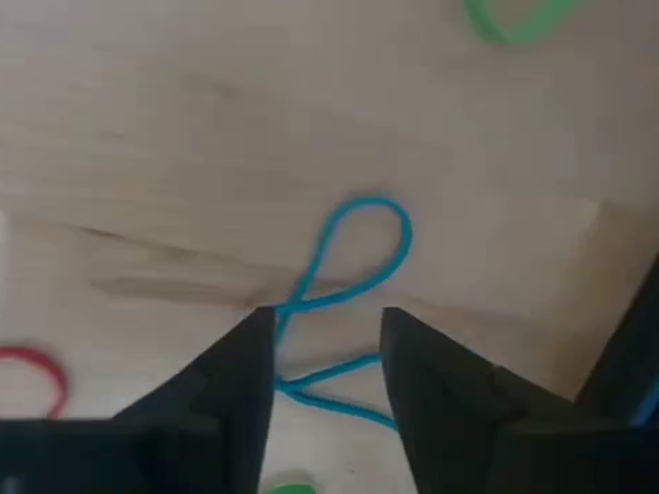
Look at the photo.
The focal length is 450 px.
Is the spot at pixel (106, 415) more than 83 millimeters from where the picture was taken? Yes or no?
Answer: yes
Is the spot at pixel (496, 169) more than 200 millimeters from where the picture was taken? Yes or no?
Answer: no
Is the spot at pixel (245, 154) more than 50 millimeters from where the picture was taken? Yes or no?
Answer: yes
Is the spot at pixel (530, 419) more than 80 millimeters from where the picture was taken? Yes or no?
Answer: no
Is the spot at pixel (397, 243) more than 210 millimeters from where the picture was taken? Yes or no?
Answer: no
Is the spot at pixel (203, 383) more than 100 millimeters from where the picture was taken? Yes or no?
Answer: no
